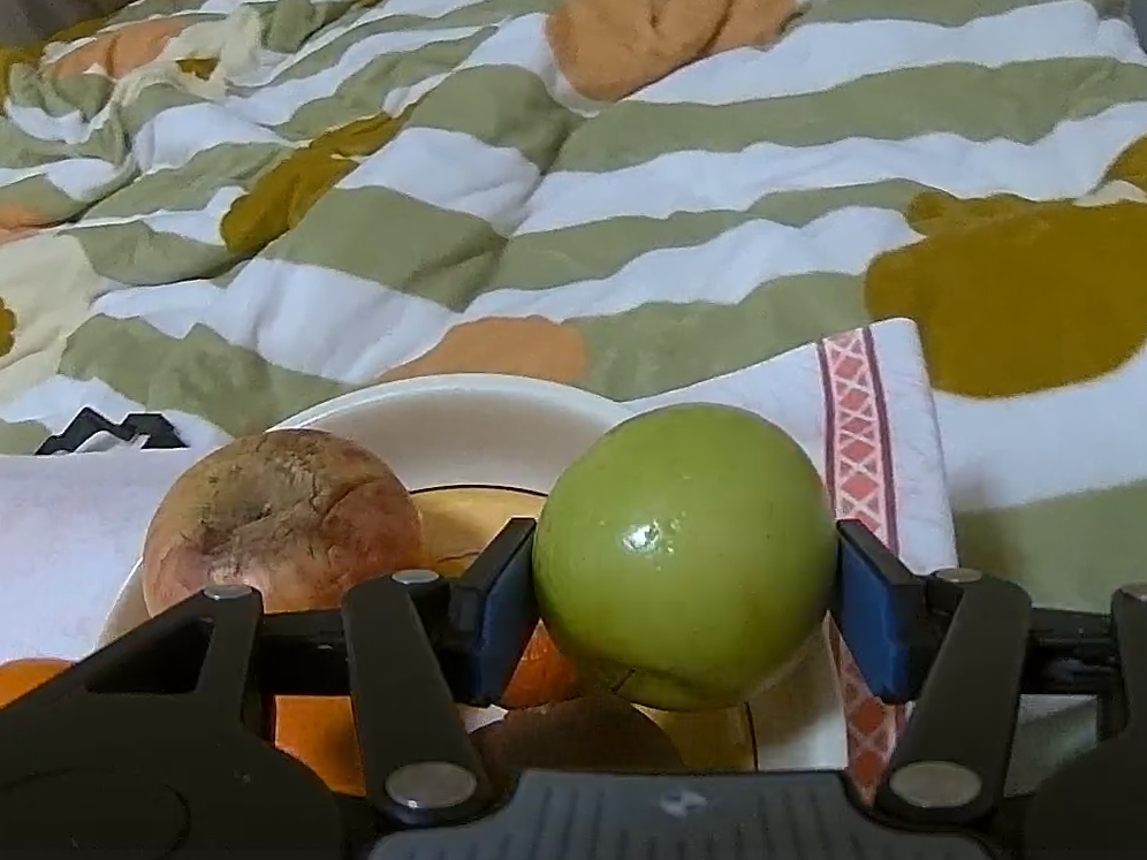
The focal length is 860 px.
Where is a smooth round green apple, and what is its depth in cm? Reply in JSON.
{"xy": [686, 558], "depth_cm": 11.4}
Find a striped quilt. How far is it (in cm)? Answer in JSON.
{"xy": [554, 121], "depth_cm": 67.0}
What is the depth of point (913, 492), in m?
0.217
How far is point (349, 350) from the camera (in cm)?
53.8
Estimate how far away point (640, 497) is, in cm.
11.9
